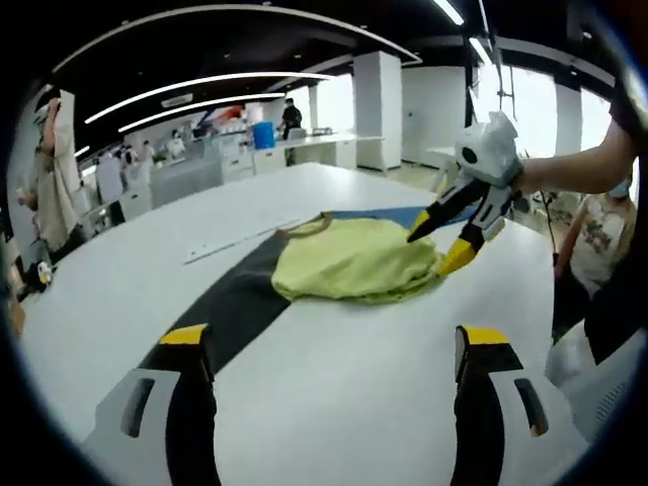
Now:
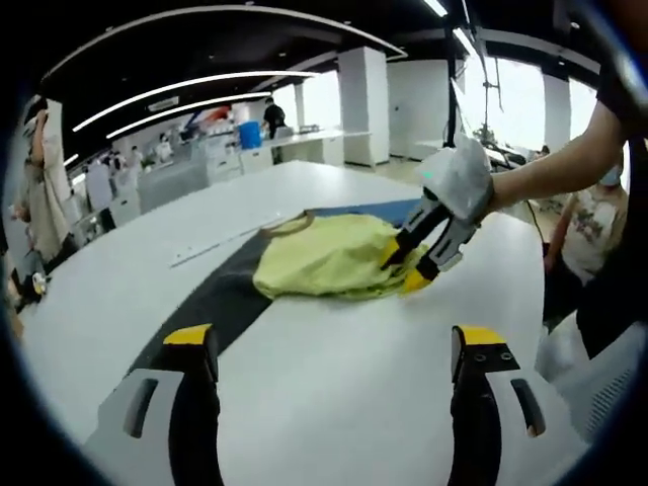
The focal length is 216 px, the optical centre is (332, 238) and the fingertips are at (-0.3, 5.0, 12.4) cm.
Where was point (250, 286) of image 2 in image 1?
[268, 286]
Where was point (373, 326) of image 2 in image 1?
[391, 330]
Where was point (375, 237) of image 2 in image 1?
[394, 242]
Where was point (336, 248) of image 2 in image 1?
[356, 252]
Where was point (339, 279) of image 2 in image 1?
[359, 284]
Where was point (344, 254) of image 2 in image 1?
[365, 258]
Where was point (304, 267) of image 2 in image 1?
[323, 270]
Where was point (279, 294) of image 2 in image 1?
[299, 296]
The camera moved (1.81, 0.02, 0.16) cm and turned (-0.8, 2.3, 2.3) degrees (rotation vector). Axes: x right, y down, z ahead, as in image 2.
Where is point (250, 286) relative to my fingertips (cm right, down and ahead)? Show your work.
Same point in image 1: (268, 286)
Lens distortion: too large to triangulate
Depth ≈ 30.6 cm
Right of the camera ≈ -12.5 cm
Down from the camera ≈ 7.2 cm
Offset = (right, down, depth) − fingertips = (-12.5, 7.2, 30.6) − (-0.3, 5.0, 12.4) = (-12.2, 2.2, 18.2) cm
If I closed now, would that point be between the fingertips? no
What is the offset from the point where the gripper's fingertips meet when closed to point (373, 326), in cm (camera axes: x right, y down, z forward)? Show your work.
Same point in image 1: (391, 330)
Lens distortion: too large to triangulate
Depth ≈ 24.0 cm
Right of the camera ≈ 4.9 cm
Down from the camera ≈ 10.6 cm
Offset = (right, down, depth) − fingertips = (4.9, 10.6, 24.0) − (-0.3, 5.0, 12.4) = (5.2, 5.6, 11.6) cm
If I closed now, would that point be between the fingertips? no
